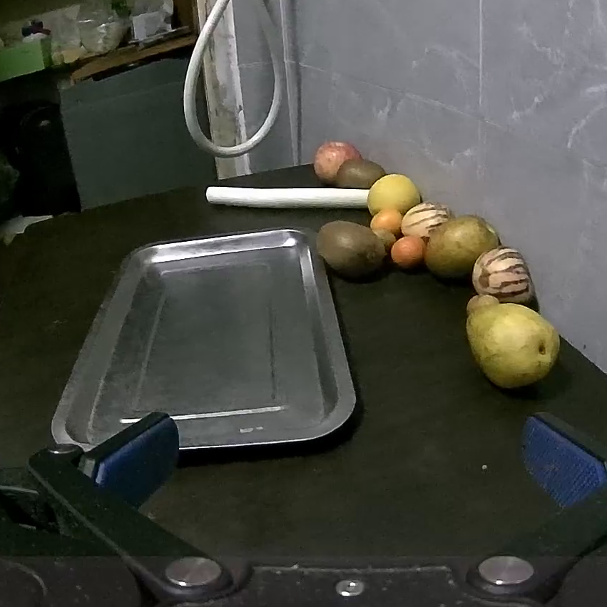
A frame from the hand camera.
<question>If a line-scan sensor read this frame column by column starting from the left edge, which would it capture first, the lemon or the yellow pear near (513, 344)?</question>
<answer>the lemon</answer>
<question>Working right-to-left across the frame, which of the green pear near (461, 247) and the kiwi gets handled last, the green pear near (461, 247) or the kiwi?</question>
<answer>the kiwi</answer>
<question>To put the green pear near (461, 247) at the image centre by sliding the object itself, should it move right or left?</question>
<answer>left</answer>
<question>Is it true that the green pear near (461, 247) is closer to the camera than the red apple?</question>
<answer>yes</answer>
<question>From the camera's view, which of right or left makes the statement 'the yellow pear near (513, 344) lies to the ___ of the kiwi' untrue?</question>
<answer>left</answer>
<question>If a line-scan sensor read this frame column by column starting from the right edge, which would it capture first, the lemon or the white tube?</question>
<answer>the lemon</answer>
